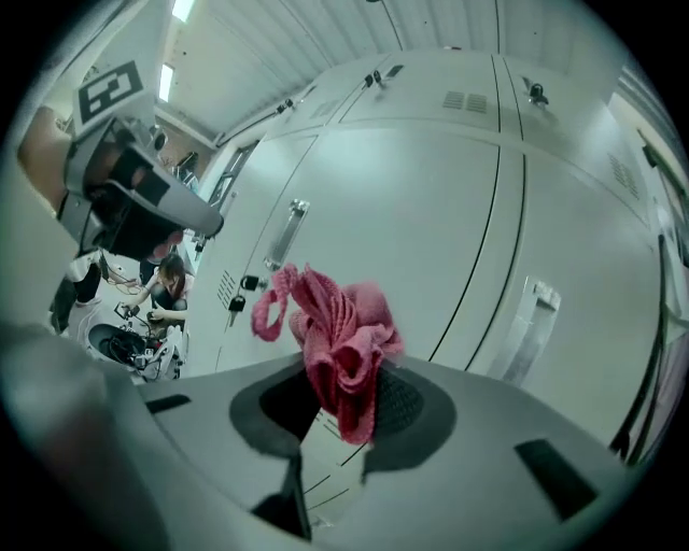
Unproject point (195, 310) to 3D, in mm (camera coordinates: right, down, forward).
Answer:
(-422, 105, 361)

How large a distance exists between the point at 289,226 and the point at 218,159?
3806 millimetres

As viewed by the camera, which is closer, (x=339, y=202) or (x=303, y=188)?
(x=339, y=202)

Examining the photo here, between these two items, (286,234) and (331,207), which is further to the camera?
(286,234)

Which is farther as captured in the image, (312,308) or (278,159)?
(278,159)

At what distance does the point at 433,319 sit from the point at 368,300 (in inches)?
2.37

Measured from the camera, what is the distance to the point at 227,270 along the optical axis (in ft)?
0.96

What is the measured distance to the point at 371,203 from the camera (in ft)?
0.57

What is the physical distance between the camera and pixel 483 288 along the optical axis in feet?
0.36

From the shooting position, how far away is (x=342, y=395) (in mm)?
86

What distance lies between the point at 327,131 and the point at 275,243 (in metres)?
0.23

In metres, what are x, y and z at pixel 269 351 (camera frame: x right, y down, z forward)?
(-0.102, 0.107, 0.200)

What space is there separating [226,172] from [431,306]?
12.622 ft

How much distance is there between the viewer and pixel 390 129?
183mm

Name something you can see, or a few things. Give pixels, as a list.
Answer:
- door handle (535,307)
- cloth (335,333)

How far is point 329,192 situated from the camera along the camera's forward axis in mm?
204

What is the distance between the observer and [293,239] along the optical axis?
0.22m

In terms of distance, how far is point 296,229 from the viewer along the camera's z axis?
0.715 feet
